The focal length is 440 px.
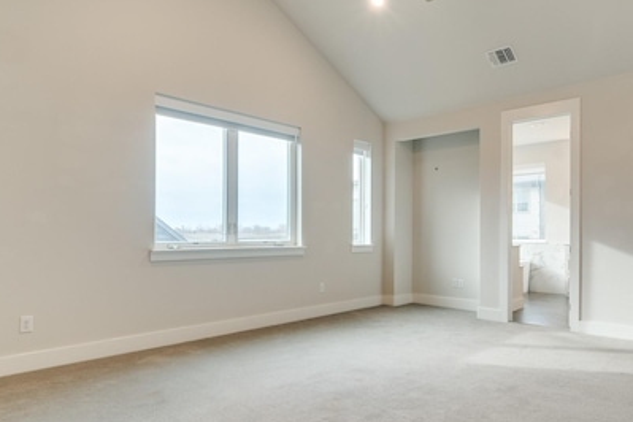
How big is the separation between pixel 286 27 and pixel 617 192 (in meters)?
4.08

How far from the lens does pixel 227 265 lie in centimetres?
467

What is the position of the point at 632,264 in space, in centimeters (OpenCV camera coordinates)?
(315, 53, 408)

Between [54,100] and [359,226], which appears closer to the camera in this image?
[54,100]

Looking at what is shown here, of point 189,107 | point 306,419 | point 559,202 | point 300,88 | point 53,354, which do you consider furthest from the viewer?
point 559,202

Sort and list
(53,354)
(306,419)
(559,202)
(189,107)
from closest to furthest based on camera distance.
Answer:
(306,419)
(53,354)
(189,107)
(559,202)

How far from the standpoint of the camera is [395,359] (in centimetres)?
354

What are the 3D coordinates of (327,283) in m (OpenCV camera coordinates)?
(0.16, 0.92, 5.60)

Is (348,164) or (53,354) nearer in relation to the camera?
(53,354)

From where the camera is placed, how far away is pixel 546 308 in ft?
19.4

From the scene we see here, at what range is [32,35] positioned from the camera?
11.9 ft

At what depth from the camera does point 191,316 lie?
14.3ft

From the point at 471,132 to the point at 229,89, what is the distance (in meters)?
3.35

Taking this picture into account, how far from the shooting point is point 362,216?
6336 mm

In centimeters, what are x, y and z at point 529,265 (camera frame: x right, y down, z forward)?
(385, 99, 759)

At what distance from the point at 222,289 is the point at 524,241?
5965 millimetres

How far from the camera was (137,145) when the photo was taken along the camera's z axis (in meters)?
4.12

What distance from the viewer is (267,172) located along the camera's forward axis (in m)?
5.19

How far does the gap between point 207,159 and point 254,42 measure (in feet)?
4.69

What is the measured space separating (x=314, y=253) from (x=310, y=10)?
2.78 metres

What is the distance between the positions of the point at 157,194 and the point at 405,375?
8.97ft

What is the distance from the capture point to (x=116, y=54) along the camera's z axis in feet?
13.3

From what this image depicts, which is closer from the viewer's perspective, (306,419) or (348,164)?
(306,419)
